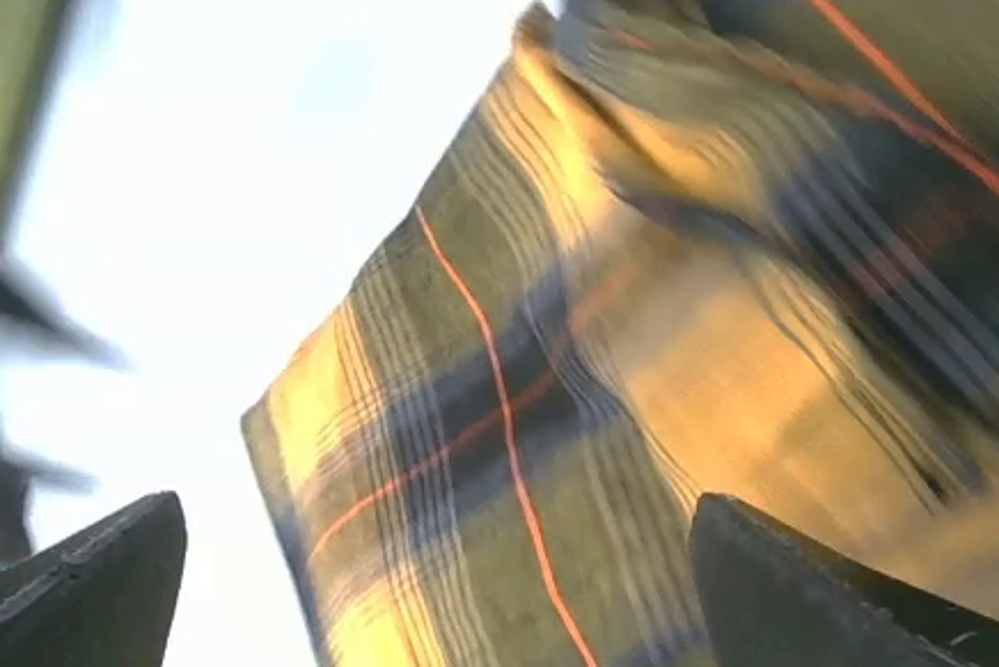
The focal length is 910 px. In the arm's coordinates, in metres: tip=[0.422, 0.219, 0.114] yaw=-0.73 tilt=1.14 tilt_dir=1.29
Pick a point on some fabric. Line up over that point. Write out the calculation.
Fabric: pixel (571, 544)
Where the gripper would land: (681, 489)
Gap right in the picture ≈ -0.033 m
Gap up in the picture ≈ -0.015 m
Picture right, in the arm's axes = (cos(yaw), sin(yaw)) = (cos(-0.73), sin(-0.73)) = (0.745, -0.667)
Picture up, in the arm's axes = (-sin(yaw), cos(yaw)) = (0.667, 0.745)
Move = gap right × picture right + gap up × picture up = -0.033 × (0.745, -0.667) + (-0.015) × (0.667, 0.745) = (-0.035, 0.011) m
New position = tip + move = (0.422, 0.219) + (-0.035, 0.011) = (0.387, 0.230) m
Distance to move = √((-0.035)² + 0.011²) = 0.037 m
Already lined up (within 0.02 m)? 0.037 ≥ 0.02, so no
